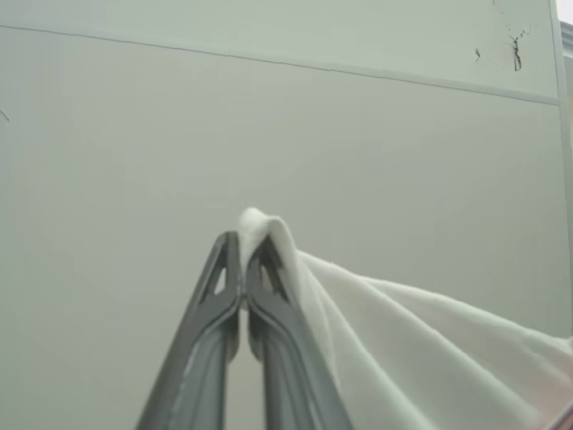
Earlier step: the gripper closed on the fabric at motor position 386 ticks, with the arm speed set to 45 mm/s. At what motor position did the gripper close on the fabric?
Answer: The gripper closed on the fabric at 386 ticks.
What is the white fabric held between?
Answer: The gripper's two fingers
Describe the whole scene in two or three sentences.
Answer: A grey two-fingered gripper reaches up from the bottom of the view and pinches a piece of white fabric, which drapes away to the lower right. Behind it is a plain, pale grey-green surface crossed by a thin seam, with a few dark marks near the top right.
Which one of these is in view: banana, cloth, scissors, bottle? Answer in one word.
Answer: Cloth
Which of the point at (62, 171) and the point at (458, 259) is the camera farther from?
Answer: The point at (458, 259).
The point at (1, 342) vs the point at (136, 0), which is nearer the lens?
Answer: The point at (1, 342).
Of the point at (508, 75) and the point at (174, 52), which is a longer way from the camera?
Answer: The point at (508, 75).
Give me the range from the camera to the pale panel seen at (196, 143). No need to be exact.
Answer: 582 millimeters.
